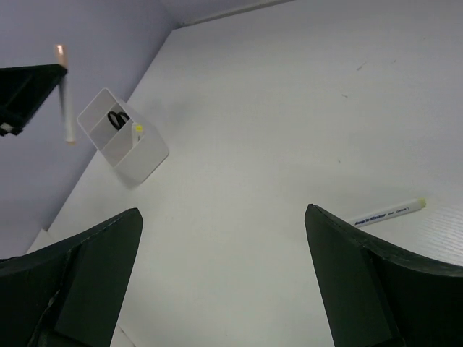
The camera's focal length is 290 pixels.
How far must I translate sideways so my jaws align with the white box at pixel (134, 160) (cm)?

left: 18.0 cm

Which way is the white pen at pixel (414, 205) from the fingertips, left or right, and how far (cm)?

right: 19.1 cm

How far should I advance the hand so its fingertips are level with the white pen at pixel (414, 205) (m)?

0.081 m

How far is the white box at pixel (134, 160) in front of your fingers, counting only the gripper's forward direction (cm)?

28.8 cm

